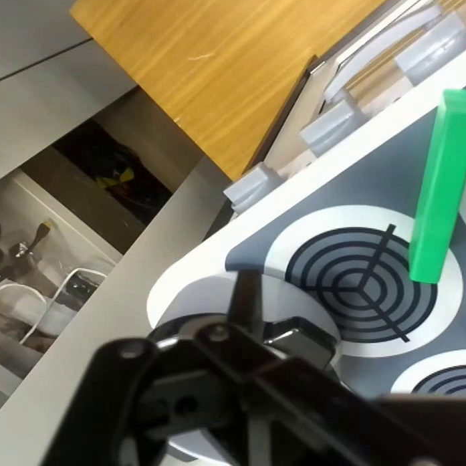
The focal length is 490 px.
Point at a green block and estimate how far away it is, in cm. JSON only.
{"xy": [453, 137], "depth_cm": 20.2}
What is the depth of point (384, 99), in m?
0.289
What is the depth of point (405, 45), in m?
0.324
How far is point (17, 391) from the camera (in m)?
0.543
